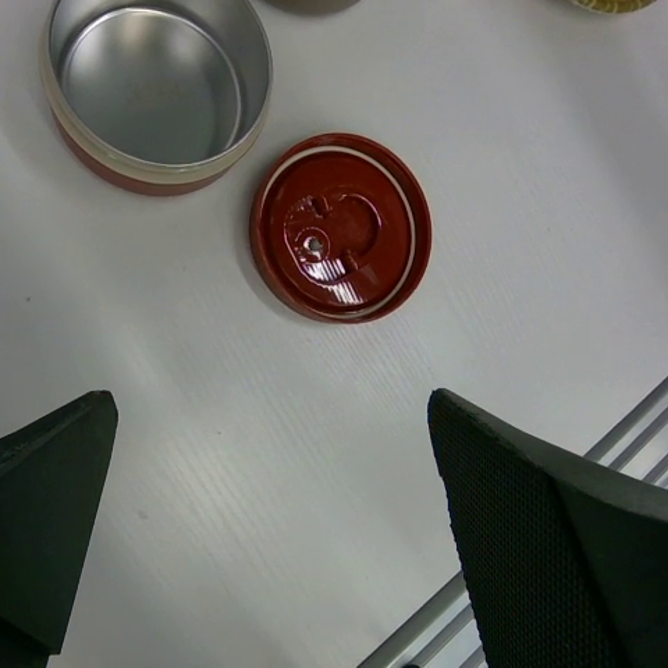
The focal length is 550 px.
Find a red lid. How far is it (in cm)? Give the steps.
Pixel: (341, 230)
Endpoints: (340, 134), (340, 322)
Size in pixels = 322 − 134 = 188 px
Physical size ≈ 11.6 cm
Depth = focal length × physical size ÷ size in pixels = 550 × 11.6 ÷ 188 = 33.9 cm
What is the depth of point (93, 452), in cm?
13.4
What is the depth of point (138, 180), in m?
0.277
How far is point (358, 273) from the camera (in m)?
0.341
